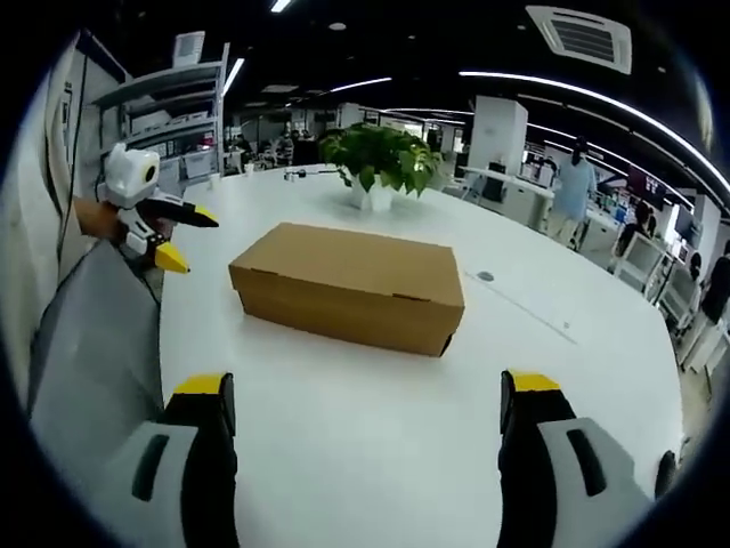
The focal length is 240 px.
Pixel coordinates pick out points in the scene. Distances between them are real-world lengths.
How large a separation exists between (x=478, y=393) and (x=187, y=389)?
288 millimetres

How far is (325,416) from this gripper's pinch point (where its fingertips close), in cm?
14.0

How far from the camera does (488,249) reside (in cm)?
59.9

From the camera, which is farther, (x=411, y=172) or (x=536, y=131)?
(x=536, y=131)

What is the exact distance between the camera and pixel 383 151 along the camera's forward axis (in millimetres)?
634

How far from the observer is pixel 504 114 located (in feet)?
12.572

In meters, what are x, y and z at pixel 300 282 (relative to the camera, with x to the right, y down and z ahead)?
(-0.075, 0.014, 0.269)

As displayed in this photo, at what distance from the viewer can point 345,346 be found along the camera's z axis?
0.989 ft

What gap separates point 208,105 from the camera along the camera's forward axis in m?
2.518

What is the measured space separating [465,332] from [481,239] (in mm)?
418

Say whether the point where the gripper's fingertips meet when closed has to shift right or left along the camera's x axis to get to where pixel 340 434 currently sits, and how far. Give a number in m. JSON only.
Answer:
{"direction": "left", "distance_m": 0.037}

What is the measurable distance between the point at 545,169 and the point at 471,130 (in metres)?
2.004

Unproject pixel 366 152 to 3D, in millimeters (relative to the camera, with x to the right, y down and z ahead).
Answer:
(2, -337, 633)

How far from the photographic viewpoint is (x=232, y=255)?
48.3 centimetres

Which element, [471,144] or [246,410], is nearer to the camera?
[246,410]

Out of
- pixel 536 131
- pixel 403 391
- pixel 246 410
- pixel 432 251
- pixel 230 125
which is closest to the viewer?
pixel 246 410

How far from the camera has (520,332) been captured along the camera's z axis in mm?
329

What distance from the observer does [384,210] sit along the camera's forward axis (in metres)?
0.798

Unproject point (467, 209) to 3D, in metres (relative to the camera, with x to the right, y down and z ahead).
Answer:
(0.422, -0.253, 0.924)

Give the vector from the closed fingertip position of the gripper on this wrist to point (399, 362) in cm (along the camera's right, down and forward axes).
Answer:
(3.1, 6.0, 15.6)

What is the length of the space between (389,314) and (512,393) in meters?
0.193

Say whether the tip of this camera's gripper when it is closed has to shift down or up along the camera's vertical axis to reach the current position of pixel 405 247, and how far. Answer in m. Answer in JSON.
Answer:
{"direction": "up", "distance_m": 0.089}

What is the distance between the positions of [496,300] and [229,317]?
0.461 meters

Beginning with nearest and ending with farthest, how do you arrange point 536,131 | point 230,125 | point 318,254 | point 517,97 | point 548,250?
1. point 318,254
2. point 548,250
3. point 517,97
4. point 536,131
5. point 230,125

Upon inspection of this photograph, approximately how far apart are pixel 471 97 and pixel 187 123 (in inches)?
229.93

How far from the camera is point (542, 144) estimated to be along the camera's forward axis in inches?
176.06

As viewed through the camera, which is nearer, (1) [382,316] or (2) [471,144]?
(1) [382,316]
